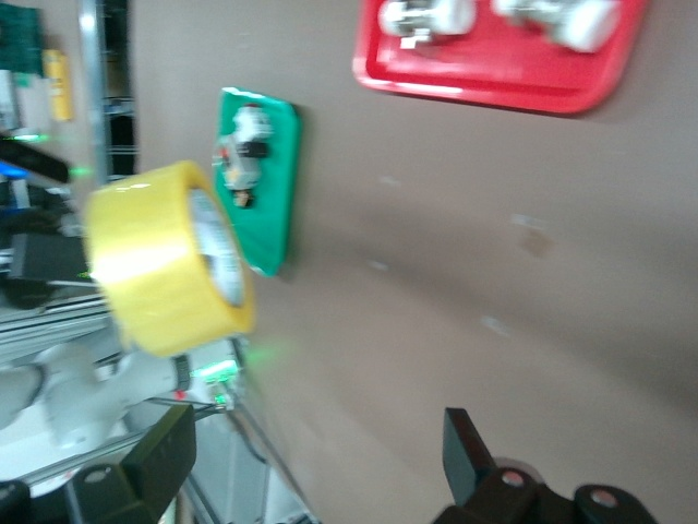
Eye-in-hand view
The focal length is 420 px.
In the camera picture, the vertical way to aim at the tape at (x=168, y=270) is up.
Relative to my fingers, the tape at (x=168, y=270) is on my left.
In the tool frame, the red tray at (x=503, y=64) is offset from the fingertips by 0.177 m right, 0.239 m up and 0.316 m forward.
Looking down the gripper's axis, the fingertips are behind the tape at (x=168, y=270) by 0.033 m.
